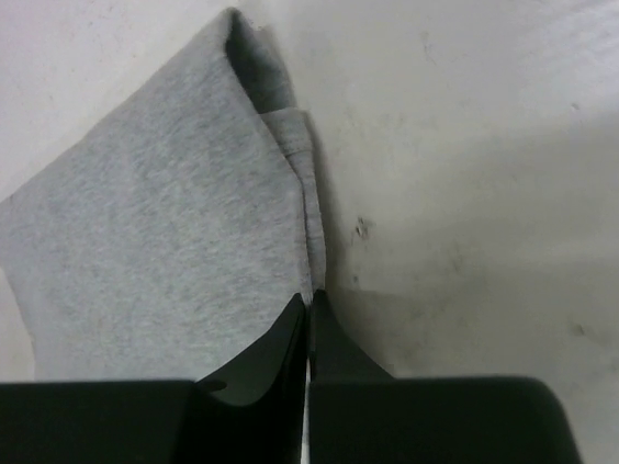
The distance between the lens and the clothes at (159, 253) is 20.7cm.
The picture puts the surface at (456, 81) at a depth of 11.1cm.
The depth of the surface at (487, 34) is 10.4cm.
